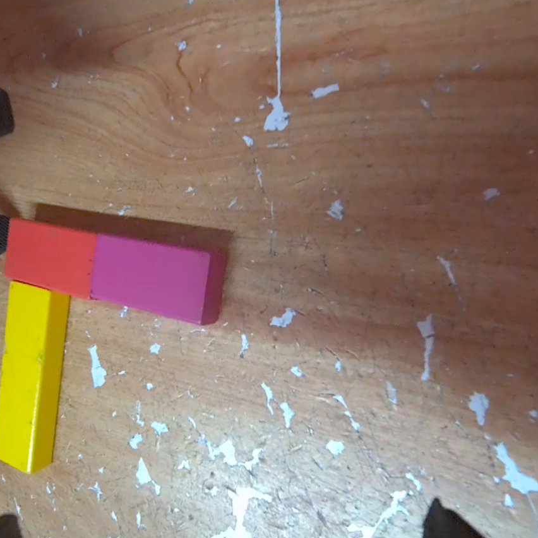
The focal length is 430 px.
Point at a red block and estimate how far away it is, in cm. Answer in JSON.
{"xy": [50, 253], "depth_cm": 21.2}
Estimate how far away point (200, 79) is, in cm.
19.2
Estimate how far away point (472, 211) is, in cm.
14.5
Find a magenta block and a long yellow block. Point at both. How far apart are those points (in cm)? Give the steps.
Magenta block: at (164, 280), depth ≈ 18.1 cm
Long yellow block: at (38, 309), depth ≈ 21.9 cm
Offset across the image ≈ 7.1 cm
Depth offset = 21.9 - 18.1 = 3.8 cm
Straight-line distance = √(offset across the image² + depth offset²) = √(7.1² + 3.8²) = 8.1 cm
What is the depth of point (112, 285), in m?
0.194
